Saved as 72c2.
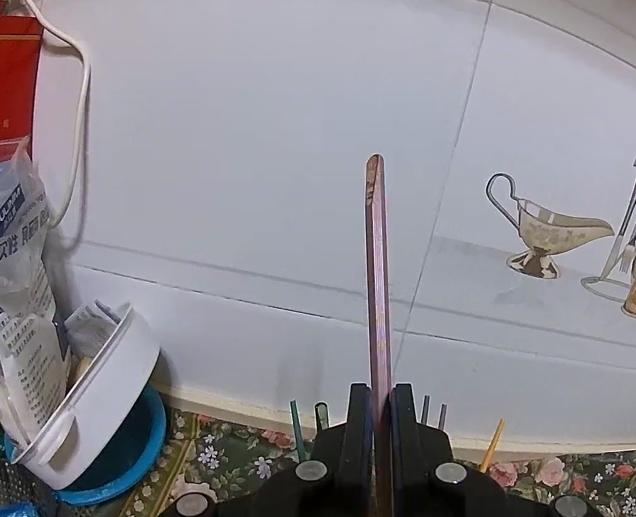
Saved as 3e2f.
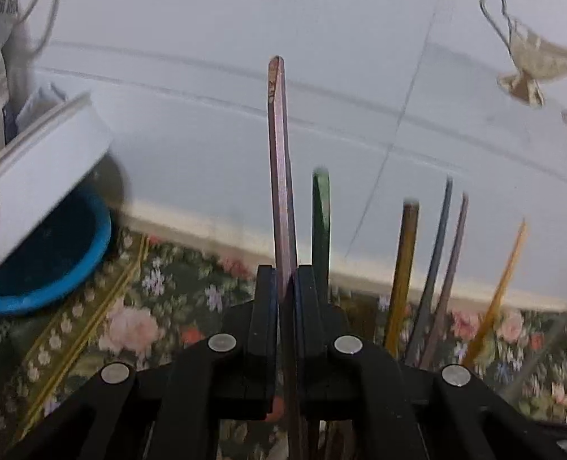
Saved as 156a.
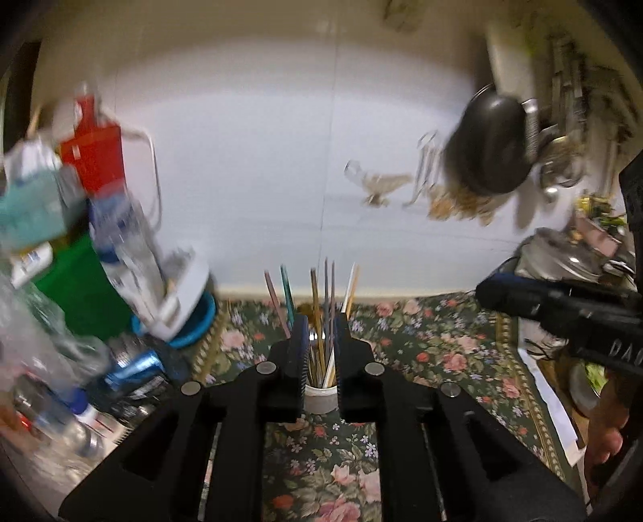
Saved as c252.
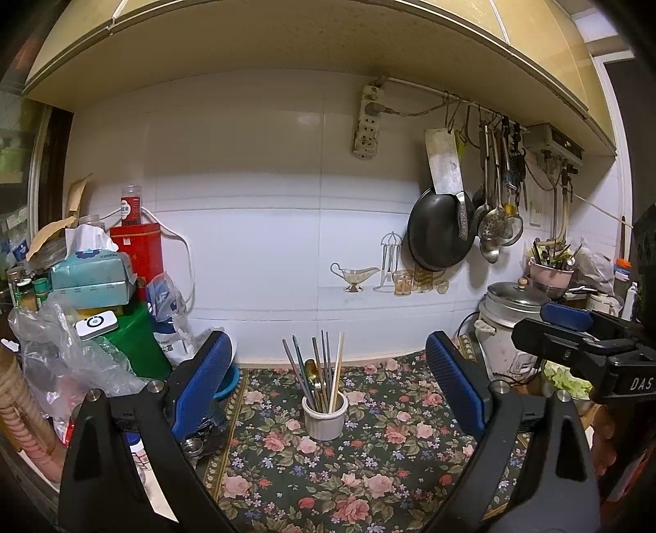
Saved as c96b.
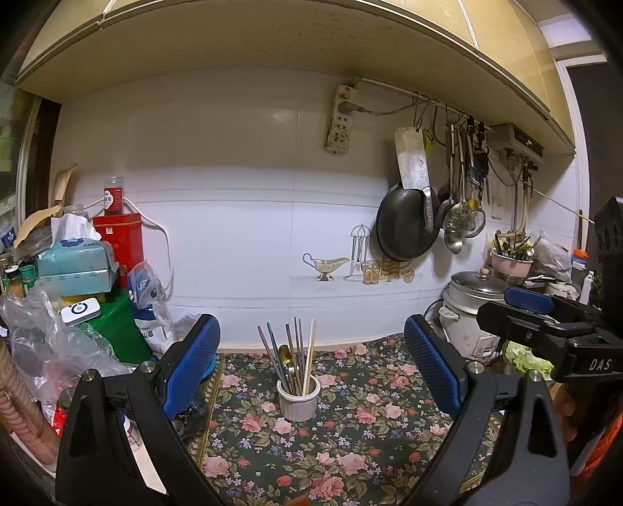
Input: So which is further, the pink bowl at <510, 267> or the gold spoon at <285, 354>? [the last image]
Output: The pink bowl
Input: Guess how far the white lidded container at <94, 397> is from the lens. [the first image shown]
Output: 231mm
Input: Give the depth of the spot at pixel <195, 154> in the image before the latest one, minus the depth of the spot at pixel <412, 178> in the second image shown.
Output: 241mm
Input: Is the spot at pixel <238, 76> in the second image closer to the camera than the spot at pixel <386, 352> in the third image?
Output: Yes
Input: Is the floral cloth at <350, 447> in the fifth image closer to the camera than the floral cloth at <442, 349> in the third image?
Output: Yes
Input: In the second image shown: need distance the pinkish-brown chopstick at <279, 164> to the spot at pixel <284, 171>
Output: 4mm
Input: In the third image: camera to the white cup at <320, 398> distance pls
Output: 310mm
